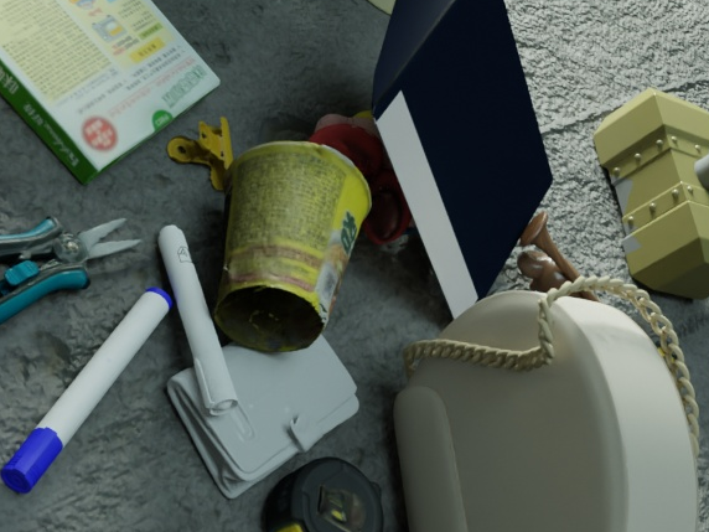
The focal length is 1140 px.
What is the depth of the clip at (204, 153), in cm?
78.4
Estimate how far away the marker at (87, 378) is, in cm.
63.9
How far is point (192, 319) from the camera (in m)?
0.682
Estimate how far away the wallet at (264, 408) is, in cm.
70.7
